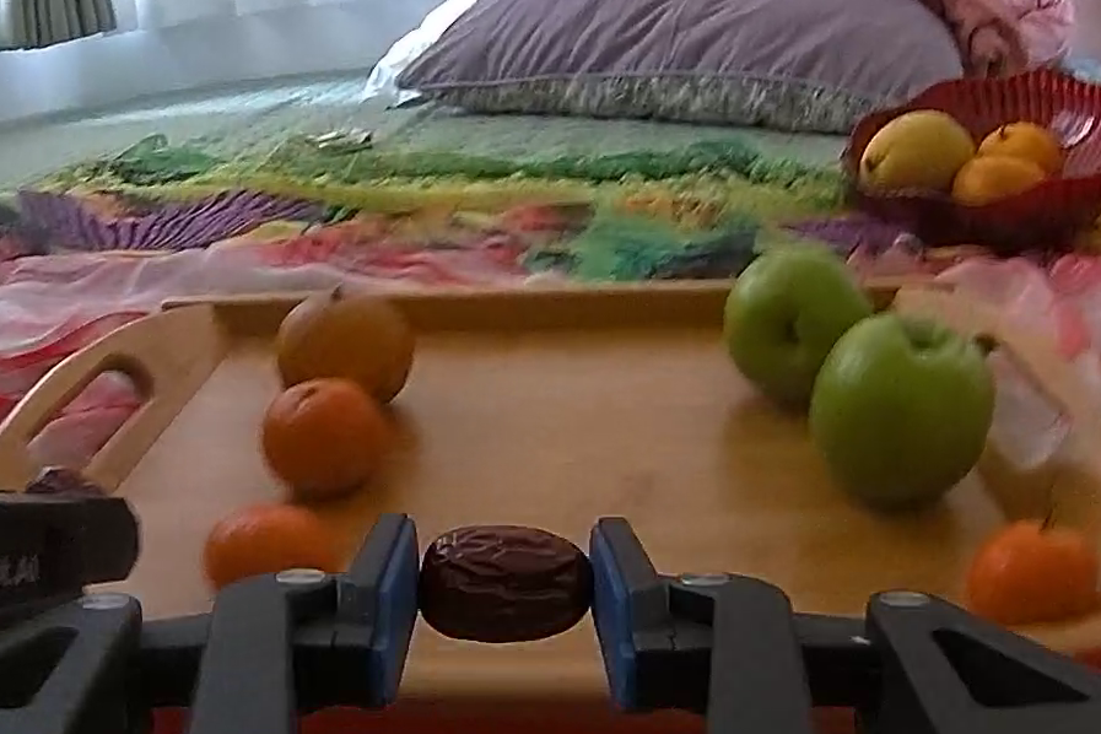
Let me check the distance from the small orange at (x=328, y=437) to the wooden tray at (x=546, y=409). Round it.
9 cm
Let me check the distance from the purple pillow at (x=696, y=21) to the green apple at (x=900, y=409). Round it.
79 cm
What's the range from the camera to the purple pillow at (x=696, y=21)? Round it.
95 cm
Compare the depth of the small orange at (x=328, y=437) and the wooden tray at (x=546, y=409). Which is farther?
the wooden tray
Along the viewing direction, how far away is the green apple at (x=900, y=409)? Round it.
24 cm
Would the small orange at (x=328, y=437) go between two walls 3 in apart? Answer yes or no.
yes
